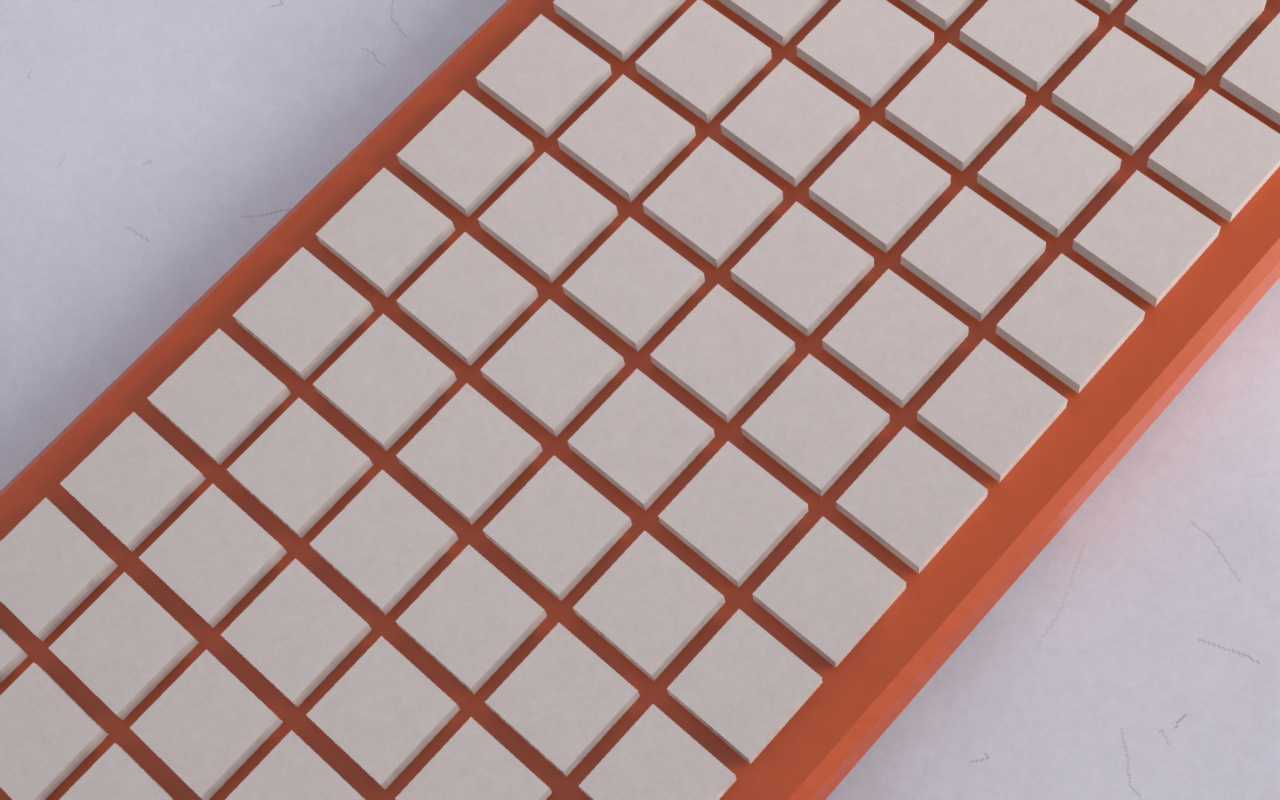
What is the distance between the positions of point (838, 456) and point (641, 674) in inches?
1.75

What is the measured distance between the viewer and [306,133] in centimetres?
37.4

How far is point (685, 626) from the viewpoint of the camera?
31.3 centimetres

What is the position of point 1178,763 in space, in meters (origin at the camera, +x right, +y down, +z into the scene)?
(0.080, 0.054, 0.314)

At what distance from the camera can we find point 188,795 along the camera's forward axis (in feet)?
1.03

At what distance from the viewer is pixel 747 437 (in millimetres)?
327

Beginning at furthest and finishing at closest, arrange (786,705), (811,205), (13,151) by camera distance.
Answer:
(13,151) → (811,205) → (786,705)

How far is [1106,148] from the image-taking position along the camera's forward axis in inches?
13.39

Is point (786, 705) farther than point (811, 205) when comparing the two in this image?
No

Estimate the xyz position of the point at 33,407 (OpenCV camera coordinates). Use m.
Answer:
(-0.103, 0.001, 0.359)

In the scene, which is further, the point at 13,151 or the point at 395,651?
the point at 13,151

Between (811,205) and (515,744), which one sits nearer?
(515,744)

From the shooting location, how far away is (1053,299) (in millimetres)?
327

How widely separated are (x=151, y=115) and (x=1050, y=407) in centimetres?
16.9

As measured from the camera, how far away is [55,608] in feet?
1.07

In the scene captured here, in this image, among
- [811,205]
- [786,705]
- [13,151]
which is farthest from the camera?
[13,151]

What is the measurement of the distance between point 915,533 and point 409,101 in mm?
115

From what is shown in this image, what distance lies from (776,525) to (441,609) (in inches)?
2.04

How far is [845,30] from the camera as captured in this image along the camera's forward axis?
1.150 ft

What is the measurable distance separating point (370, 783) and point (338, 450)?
0.172ft

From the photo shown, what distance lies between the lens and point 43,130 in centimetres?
38.1

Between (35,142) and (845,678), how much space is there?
0.583 ft

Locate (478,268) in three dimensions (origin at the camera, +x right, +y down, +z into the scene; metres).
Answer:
(-0.026, -0.021, 0.341)
